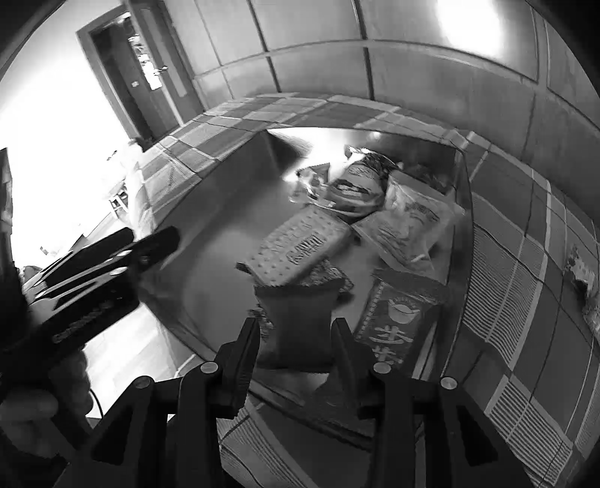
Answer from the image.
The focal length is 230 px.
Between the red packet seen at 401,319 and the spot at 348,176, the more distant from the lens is the spot at 348,176.
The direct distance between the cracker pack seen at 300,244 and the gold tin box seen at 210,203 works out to 0.15 metres.
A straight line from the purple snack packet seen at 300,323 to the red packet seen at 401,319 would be 0.07 metres long.
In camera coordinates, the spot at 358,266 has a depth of 0.19 metres.
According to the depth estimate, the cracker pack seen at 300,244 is 0.20 metres from the camera.
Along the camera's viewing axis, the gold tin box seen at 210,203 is 0.28 metres out.
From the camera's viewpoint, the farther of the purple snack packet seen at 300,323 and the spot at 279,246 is the spot at 279,246.
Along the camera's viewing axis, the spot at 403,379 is 0.07 metres out.
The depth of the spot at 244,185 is 0.31 metres.
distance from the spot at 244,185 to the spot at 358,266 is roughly 0.21 metres
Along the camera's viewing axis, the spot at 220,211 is 0.29 metres out.
